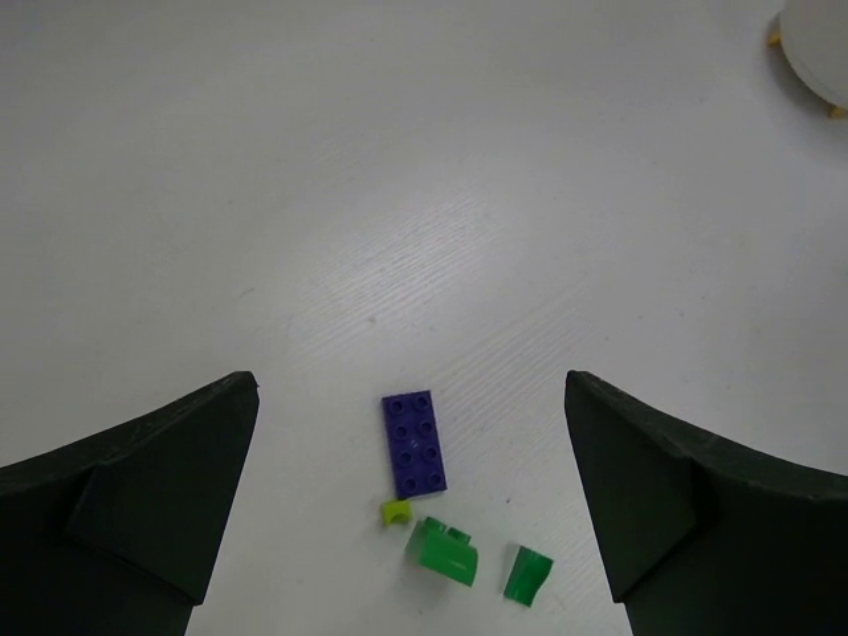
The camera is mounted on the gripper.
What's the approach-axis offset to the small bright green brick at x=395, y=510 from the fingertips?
0.026 metres
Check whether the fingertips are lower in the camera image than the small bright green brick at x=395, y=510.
no
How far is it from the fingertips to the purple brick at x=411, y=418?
0.183 metres
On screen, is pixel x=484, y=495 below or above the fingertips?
below
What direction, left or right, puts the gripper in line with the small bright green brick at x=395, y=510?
left
